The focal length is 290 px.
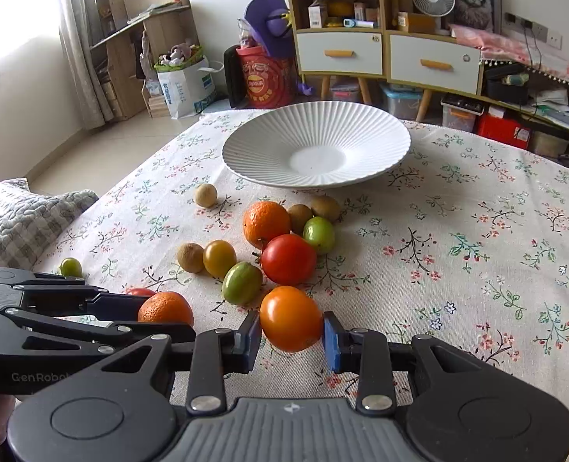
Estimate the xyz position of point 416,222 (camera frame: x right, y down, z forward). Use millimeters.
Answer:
(120, -9, 247)

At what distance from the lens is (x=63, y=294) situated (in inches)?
5.47

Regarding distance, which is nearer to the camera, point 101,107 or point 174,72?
point 174,72

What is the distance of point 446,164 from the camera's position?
0.312m

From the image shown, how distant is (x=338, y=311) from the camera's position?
198 millimetres

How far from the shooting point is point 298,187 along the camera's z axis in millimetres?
238

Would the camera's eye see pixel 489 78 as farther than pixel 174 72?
No

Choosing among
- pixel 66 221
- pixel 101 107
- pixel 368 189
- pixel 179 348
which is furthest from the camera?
pixel 101 107

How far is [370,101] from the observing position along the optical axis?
1.159m

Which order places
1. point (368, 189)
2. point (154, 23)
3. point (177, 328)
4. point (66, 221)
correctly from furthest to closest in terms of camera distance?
point (154, 23), point (66, 221), point (368, 189), point (177, 328)

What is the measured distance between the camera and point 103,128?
1897mm

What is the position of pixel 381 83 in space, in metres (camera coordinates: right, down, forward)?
(0.423, -0.658, 1.116)

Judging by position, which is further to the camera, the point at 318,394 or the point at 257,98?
the point at 257,98

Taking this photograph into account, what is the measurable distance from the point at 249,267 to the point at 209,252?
41 mm

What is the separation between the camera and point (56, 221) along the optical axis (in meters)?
0.336

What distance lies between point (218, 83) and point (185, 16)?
0.560 meters

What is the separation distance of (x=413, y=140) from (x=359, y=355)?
0.343 meters

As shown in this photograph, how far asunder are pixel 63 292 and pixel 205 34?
1.849 m

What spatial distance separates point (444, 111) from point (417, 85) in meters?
0.172

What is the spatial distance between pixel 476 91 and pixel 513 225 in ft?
3.198

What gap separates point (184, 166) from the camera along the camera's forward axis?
394mm

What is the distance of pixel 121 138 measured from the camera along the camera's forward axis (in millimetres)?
1588

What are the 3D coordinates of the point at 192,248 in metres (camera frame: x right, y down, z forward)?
(-0.078, 0.014, 0.237)
